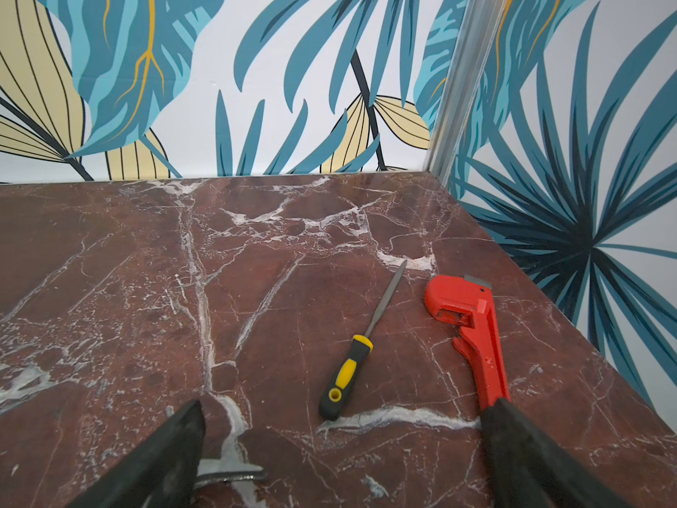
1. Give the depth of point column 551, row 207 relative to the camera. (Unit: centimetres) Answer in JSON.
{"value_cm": 32.1}
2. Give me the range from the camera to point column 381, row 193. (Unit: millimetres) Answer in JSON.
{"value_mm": 410}
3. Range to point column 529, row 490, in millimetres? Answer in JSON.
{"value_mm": 67}
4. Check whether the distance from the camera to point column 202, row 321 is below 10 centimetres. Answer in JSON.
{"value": false}
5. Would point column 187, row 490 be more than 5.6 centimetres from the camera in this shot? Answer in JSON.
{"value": true}
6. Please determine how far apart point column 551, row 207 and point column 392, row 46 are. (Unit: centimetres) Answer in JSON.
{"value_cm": 28.6}
